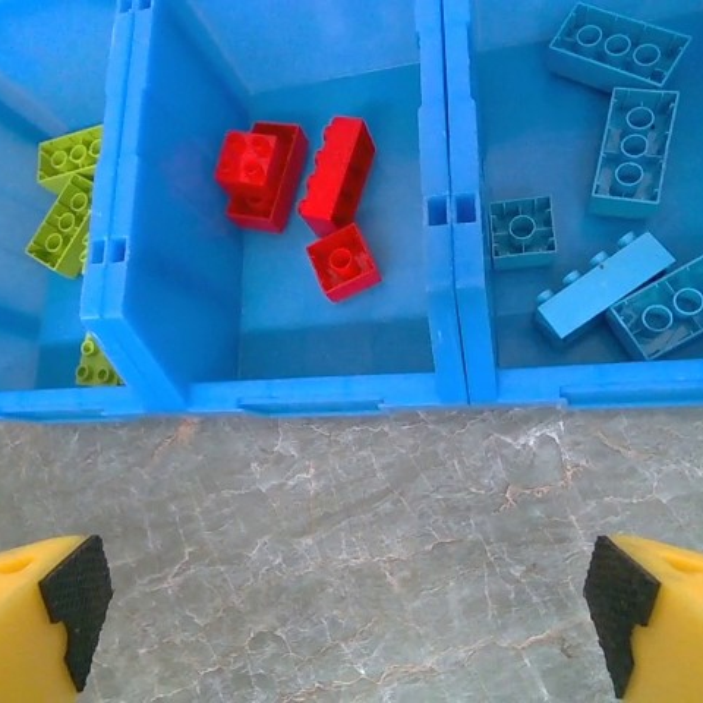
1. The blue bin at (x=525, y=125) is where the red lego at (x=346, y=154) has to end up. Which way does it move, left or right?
right
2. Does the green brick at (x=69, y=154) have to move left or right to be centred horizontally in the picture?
right
